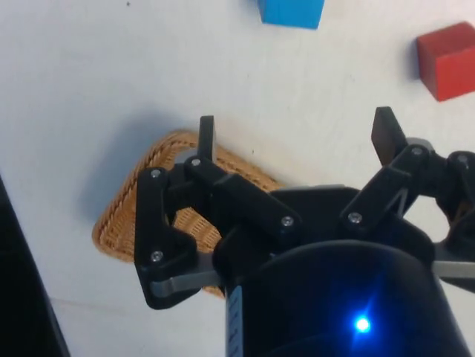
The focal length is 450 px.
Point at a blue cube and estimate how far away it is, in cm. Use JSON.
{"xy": [291, 12], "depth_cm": 37.5}
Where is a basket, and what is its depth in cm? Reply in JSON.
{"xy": [122, 223], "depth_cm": 54.5}
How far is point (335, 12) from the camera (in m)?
0.430
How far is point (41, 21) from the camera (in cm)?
42.3
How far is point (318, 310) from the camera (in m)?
0.105
